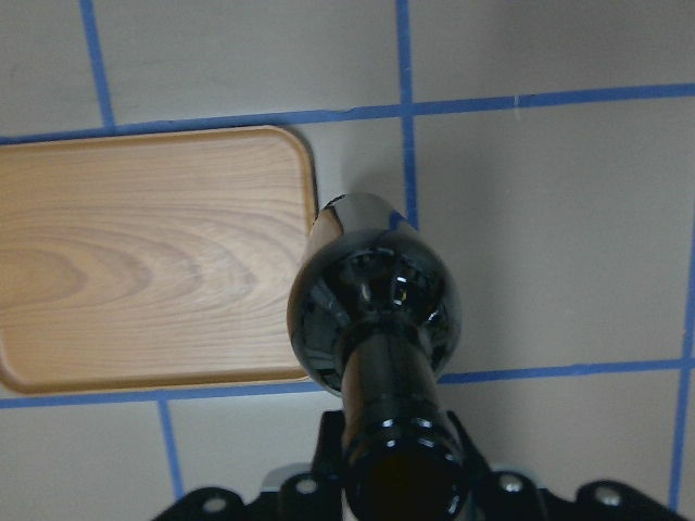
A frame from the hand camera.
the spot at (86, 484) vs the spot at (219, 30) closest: The spot at (219, 30)
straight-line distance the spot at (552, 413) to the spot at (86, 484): 45.9 centimeters
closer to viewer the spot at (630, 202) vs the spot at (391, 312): The spot at (391, 312)
